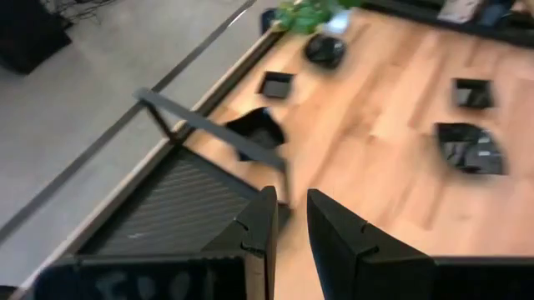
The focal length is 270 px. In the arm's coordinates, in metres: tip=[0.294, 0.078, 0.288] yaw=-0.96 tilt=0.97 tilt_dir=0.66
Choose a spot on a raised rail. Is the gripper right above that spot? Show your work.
Raised rail: pixel (209, 125)
Going straight down, the gripper lands at: (292, 297)
Gap right in the picture ≈ -0.086 m
Gap up in the picture ≈ 0.151 m
Picture right, in the arm's axes = (cos(yaw), sin(yaw)) = (cos(-0.96), sin(-0.96)) = (0.574, -0.819)
Picture up, in the arm's axes = (-sin(yaw), cos(yaw)) = (0.819, 0.574)
Move = gap right · picture right + gap up · picture up = -0.086 · (0.574, -0.819) + 0.151 · (0.819, 0.574) = (0.074, 0.157) m
Target = tip + move = (0.294, 0.078) + (0.074, 0.157) = (0.368, 0.235) m
Distance to move = √(0.074² + 0.157²) = 0.174 m
Lined up (within 0.02 m)? 0.174 ≥ 0.02, so no
